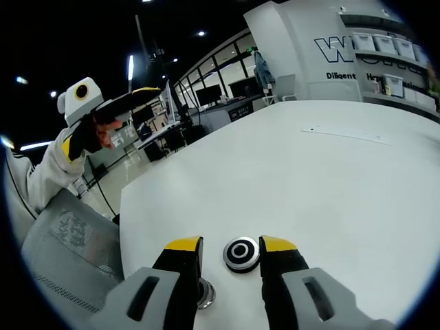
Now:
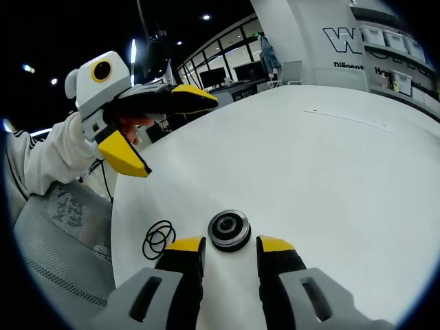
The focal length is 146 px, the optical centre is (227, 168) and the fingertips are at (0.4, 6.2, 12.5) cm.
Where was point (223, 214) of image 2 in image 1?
[237, 240]
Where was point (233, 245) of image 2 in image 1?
[245, 268]
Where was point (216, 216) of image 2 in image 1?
[231, 242]
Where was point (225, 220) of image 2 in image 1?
[239, 246]
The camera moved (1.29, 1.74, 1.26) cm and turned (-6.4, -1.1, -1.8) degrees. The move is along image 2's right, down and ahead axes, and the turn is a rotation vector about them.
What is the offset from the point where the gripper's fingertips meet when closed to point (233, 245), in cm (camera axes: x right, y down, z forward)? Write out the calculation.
In image 1: (245, 268)
Lens distortion: too large to triangulate
Depth by eye ≈ 11.9 cm
Right of the camera ≈ 0.6 cm
Down from the camera ≈ 6.9 cm
From the fingertips = (right, down, depth) - fingertips = (0.6, 6.9, 11.9) - (0.4, 6.2, 12.5) = (0.2, 0.7, -0.6) cm
Is that point where the fingertips would close? yes
